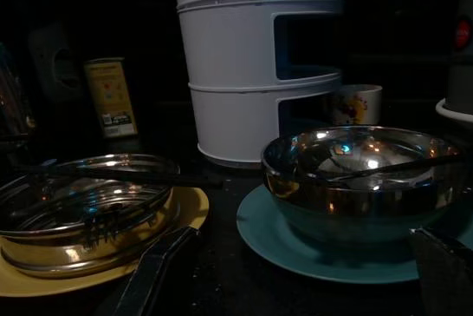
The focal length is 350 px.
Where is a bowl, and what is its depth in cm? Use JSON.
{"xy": [430, 187], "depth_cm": 24.0}
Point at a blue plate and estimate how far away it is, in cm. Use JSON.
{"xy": [379, 263], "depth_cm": 27.5}
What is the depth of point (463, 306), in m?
0.079
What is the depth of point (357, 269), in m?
0.268
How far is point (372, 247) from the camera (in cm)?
28.3
